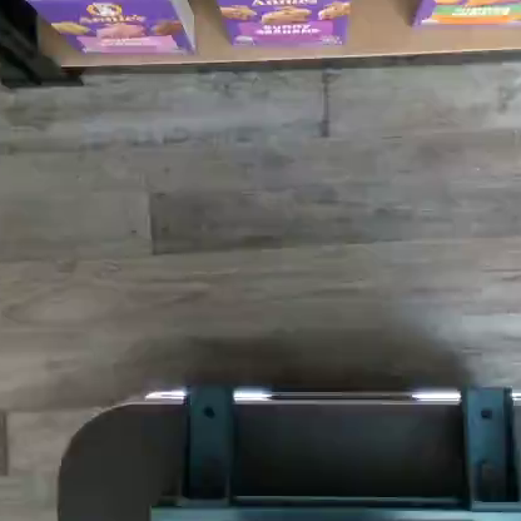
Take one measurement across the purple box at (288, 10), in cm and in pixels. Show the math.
True size ≈ 13.7 cm
Opposite edges: (221, 10), (350, 10)
Size in the image = 350 - 221 = 129 px
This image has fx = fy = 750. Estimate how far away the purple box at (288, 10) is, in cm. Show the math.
Distance from the camera = focal length * true size / size in the image = 750 * 13.7 / 129 = 79.7 cm
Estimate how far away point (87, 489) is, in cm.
62.8
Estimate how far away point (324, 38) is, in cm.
89.2
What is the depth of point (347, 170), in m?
0.987
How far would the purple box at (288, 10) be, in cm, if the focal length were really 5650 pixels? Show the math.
Distance from the camera = focal length * true size / size in the image = 5650 * 13.7 / 129 = 600.0 cm
